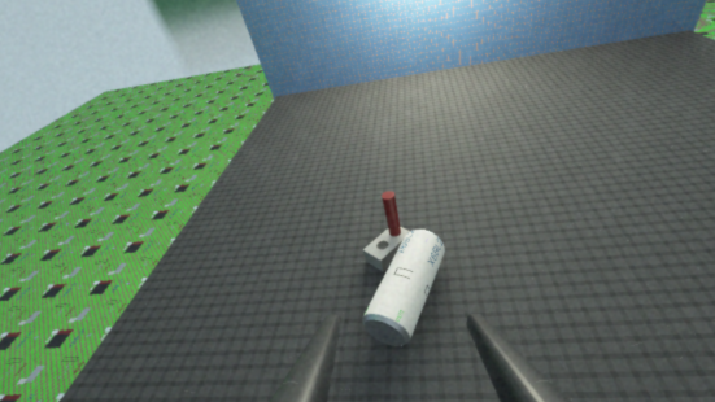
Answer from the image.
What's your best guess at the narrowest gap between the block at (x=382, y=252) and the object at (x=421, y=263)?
Around 0.3 inches
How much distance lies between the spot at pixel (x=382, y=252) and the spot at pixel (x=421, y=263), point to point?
Around 2.9 inches
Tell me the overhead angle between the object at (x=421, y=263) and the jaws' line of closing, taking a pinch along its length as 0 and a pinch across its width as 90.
Around 66°
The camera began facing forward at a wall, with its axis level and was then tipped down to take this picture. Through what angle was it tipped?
Around 36°
